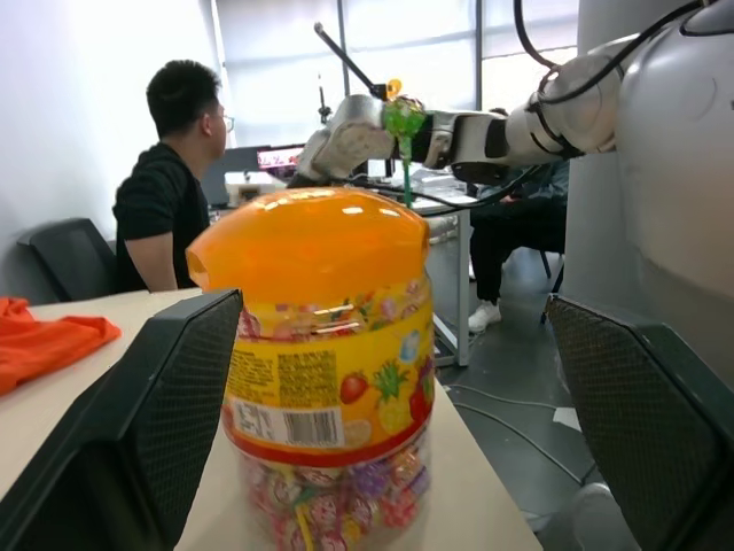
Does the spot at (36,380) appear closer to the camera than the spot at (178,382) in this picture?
Nope.
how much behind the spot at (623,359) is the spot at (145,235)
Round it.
Approximately 35 inches.
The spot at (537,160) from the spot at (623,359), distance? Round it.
Roughly 16 inches in a straight line.
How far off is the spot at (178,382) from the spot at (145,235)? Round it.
Estimated: 40 inches.
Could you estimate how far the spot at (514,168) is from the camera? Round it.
Approximately 18 inches.
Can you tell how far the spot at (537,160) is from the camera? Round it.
Estimated at 17 inches.
